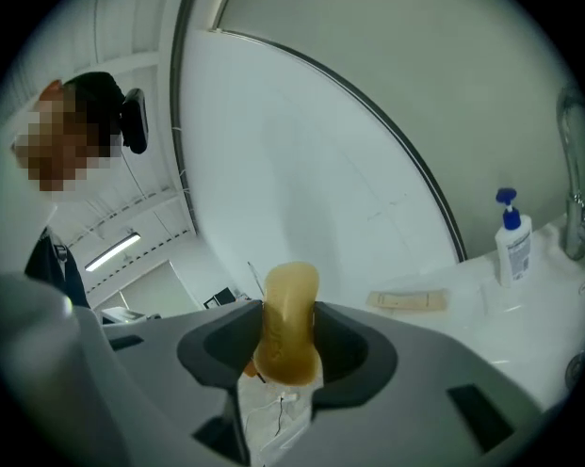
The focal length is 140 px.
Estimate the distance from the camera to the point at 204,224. 210 cm.
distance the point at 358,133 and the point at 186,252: 420 cm.
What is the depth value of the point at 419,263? 28 cm.
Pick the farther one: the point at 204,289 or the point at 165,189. The point at 204,289.
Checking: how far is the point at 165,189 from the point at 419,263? 287 cm.
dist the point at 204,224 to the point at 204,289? 194 cm.
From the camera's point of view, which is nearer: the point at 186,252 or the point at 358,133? The point at 358,133.
